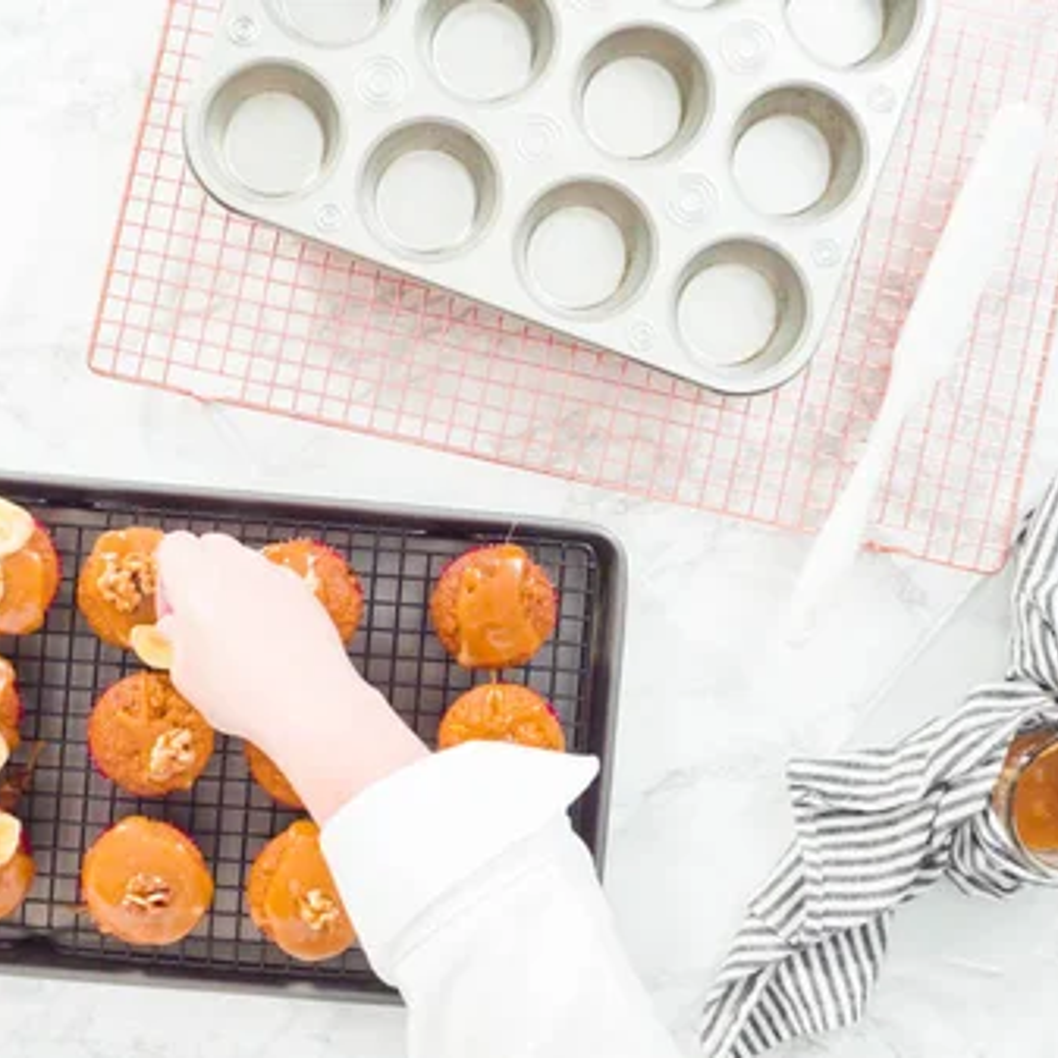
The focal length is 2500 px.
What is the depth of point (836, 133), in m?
1.23
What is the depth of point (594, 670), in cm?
122.7
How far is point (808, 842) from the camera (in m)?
1.24
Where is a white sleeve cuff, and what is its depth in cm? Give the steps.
Position in the image: (441, 830)
Endpoints: (343, 896), (591, 758)
Apparent size = sqrt((591 - 343)^2 + (896 - 758)^2) = 284 px
Real size ≈ 11.4 cm
Distance from the camera = focal length * real size / apparent size = 2500 * 11.4 / 284 = 100.4 cm
